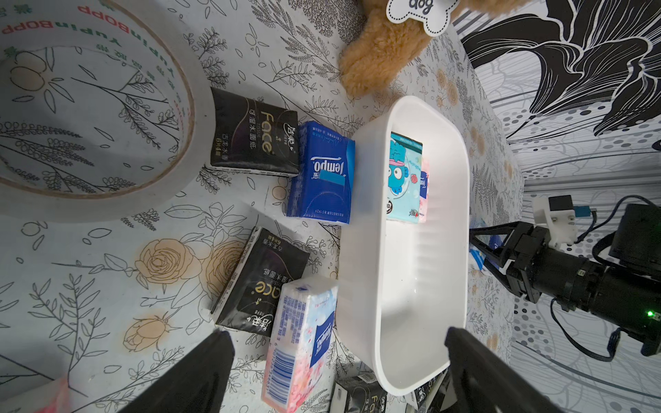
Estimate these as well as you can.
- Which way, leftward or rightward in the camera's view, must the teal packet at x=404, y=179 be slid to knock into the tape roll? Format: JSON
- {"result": "leftward"}
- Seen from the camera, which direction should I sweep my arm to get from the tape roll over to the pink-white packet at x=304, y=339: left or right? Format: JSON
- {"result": "right"}
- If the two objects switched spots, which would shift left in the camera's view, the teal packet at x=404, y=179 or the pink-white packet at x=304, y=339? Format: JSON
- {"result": "the teal packet"}
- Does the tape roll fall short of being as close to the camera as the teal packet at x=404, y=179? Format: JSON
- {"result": "no"}
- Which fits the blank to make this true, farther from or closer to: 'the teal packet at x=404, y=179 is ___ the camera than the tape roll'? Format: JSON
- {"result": "farther from"}
